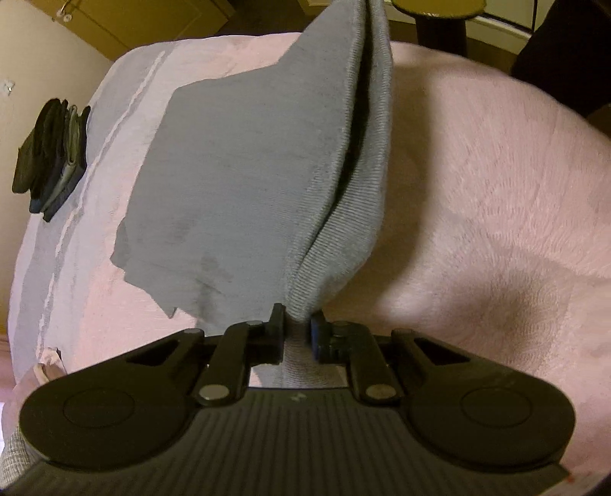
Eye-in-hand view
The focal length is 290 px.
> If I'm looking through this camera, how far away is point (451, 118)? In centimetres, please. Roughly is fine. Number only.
26
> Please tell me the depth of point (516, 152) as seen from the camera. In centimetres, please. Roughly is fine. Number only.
23
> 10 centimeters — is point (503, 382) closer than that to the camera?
Yes.
